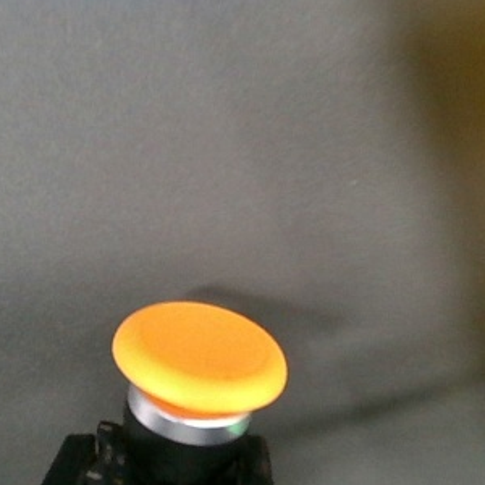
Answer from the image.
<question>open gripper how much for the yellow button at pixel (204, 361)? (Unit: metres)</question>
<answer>0.040 metres</answer>
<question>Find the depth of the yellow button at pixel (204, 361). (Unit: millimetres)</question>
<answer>142 millimetres</answer>
